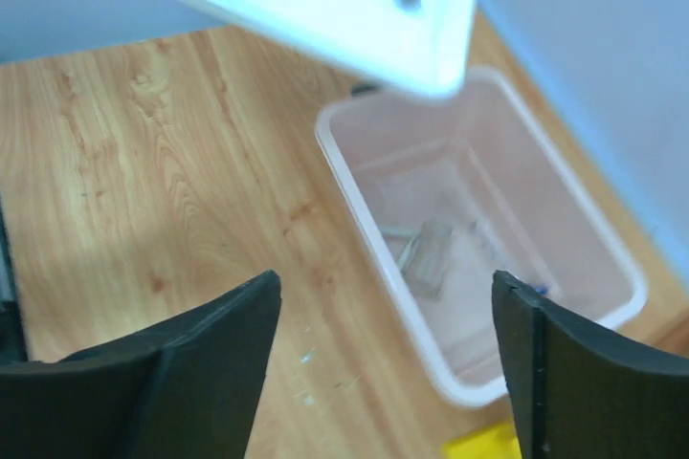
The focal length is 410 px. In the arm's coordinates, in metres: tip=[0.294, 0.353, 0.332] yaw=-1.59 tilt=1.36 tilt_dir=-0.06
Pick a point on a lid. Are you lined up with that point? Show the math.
Lid: at (395, 40)
Spot straight below the gripper: (330, 386)
Offset right in the image ≈ 0.015 m
Offset up in the image ≈ 0.221 m
Image right, in the arm's axes = (cos(yaw), sin(yaw)) = (cos(-1.59), sin(-1.59)) = (-0.019, -1.000)
Image up, in the arm's axes = (-sin(yaw), cos(yaw)) = (1.000, -0.019)
Move = offset right * image right + offset up * image up = 0.015 * (-0.019, -1.000) + 0.221 * (1.000, -0.019) = (0.221, -0.019) m
New position = tip + move = (0.294, 0.353) + (0.221, -0.019) = (0.515, 0.334) m
Distance to move = sqrt(0.221^2 + (-0.019)^2) = 0.222 m
Lined up (within 0.02 m)? 0.222 >= 0.02, so no
